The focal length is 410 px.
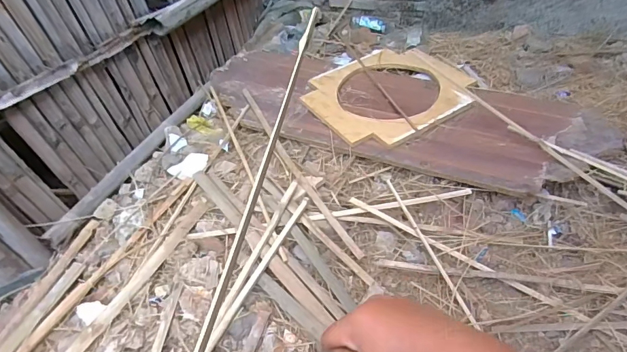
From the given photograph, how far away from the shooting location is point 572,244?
3.053 feet

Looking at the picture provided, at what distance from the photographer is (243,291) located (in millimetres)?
923

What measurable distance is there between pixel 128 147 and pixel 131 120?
80mm

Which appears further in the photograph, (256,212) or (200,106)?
(200,106)

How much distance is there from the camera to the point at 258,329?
0.867 meters

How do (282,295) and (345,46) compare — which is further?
(345,46)

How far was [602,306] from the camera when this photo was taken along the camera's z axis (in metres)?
0.806

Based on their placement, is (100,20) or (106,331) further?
(100,20)

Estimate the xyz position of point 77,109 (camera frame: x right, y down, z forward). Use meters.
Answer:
(-0.610, -0.172, 1.113)

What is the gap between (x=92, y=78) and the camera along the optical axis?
3.731 ft

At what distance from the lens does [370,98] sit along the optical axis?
132.1 centimetres

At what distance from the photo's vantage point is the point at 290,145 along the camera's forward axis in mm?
1273

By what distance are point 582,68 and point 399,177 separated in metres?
0.800

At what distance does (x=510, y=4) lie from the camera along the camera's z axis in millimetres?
1499

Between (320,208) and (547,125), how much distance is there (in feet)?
2.227

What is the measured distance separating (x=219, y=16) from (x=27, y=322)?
114.2cm

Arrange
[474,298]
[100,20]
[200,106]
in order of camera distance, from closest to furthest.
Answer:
[474,298]
[100,20]
[200,106]

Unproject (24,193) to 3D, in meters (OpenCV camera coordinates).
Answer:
(-0.682, 0.043, 1.014)

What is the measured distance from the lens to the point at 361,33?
1.681m

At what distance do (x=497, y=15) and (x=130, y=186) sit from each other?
1406mm

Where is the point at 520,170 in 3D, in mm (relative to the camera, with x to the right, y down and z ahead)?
(527, -15, 1021)

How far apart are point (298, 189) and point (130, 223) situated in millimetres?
442

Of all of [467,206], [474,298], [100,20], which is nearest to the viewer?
[474,298]
